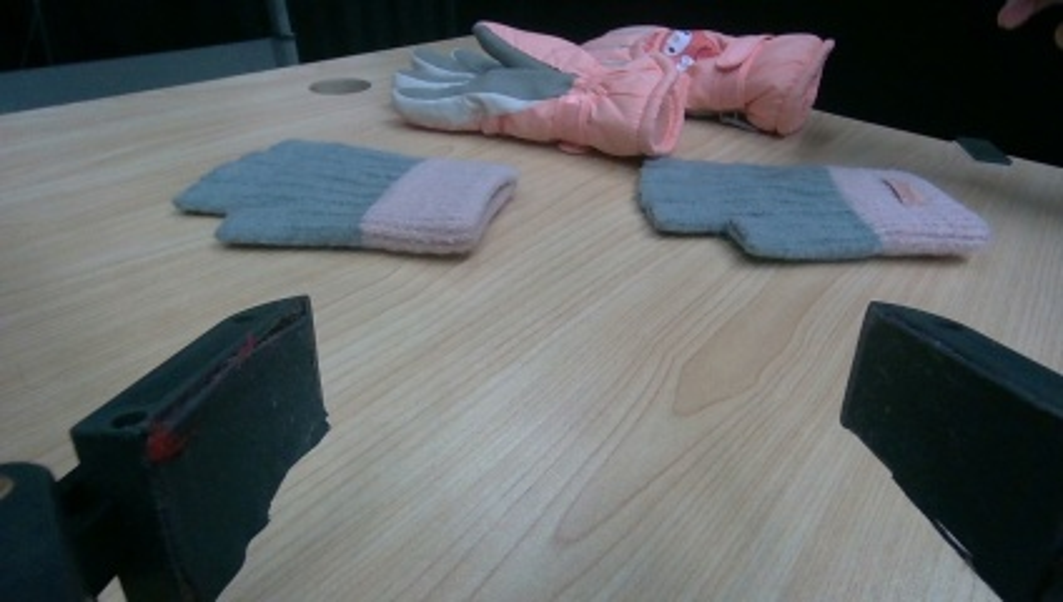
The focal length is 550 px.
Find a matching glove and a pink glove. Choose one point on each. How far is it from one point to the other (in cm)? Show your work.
Matching glove: pixel (307, 194), depth ≈ 26.5 cm
Pink glove: pixel (755, 73), depth ≈ 36.5 cm
Offset across the image ≈ 28.0 cm
Depth offset = 36.5 − 26.5 = 10.0 cm
Distance = √(offset across the image² + depth offset²) = √(28.0² + 10.0²) = 29.7 cm
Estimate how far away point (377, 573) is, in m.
0.13
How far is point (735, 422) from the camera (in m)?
0.17
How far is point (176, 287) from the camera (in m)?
0.22
